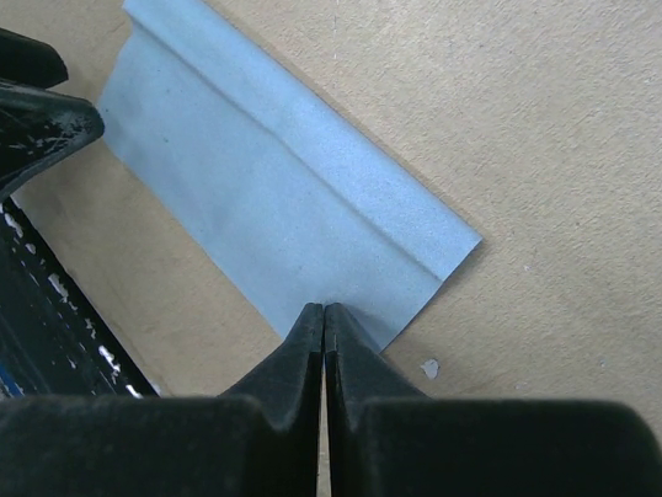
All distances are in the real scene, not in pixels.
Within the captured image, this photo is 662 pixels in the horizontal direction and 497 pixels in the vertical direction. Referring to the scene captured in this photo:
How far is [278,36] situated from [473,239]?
8.5cm

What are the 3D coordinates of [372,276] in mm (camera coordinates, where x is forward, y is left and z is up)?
(146, -12, -8)

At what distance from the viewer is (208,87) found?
161mm

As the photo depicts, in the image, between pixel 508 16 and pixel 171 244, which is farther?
pixel 171 244

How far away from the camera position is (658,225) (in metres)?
0.12

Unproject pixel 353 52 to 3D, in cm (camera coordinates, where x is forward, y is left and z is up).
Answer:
(14.0, -0.7, 5.6)

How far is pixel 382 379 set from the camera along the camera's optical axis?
8.8 cm

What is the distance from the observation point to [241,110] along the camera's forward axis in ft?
0.52

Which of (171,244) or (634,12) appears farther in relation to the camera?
(171,244)

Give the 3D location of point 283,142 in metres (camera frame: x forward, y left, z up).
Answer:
(0.152, 0.015, 0.033)

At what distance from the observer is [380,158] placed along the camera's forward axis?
140mm

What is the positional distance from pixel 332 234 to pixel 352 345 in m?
0.05

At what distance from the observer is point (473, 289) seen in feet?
0.44

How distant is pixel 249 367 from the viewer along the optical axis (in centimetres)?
17.0

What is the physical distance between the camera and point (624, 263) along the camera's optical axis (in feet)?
0.39

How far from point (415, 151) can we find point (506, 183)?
2.6cm

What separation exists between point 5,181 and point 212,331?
0.08 metres

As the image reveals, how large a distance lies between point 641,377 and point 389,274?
7.0 cm

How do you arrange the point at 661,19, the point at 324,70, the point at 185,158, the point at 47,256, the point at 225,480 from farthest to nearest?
the point at 47,256 > the point at 185,158 > the point at 324,70 > the point at 661,19 > the point at 225,480

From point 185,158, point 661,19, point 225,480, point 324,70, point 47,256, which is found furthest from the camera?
point 47,256

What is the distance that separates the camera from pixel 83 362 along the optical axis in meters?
0.20

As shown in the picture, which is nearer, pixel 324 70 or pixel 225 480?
pixel 225 480

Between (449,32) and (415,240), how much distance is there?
5.6 centimetres
